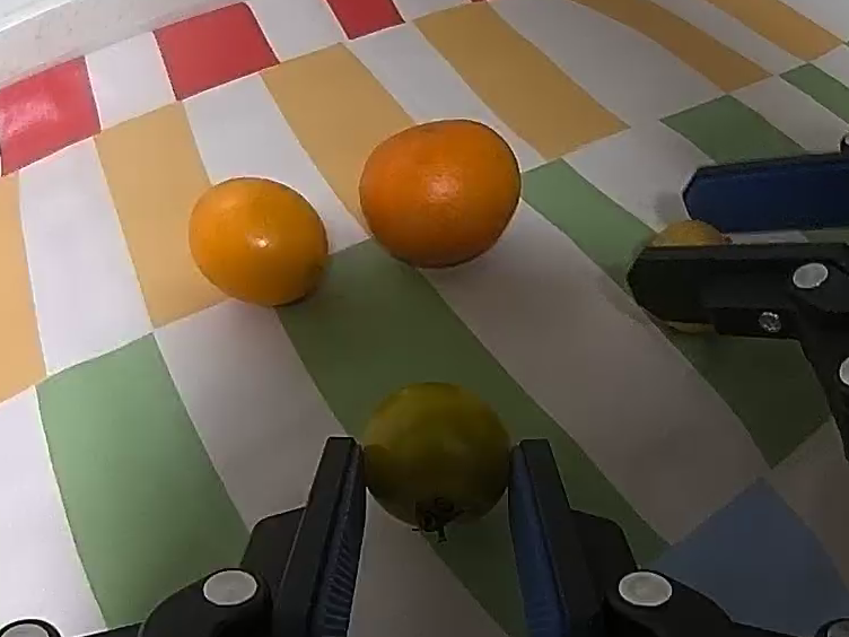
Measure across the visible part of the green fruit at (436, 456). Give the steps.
Actual span ≈ 2.7 cm
Opposite edges: (436, 383), (436, 532)
Apparent span = 532 − 383 = 149 px
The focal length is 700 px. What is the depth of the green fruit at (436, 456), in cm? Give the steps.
Distance = focal length × actual span / apparent span = 700 × 2.7 / 149 = 12.7 cm
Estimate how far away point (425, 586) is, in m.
0.129
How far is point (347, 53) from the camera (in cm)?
26.5
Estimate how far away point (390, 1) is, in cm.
28.5
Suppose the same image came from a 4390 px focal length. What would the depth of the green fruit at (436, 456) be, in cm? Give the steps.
Distance = focal length × actual span / apparent span = 4390 × 2.7 / 149 = 79.6 cm
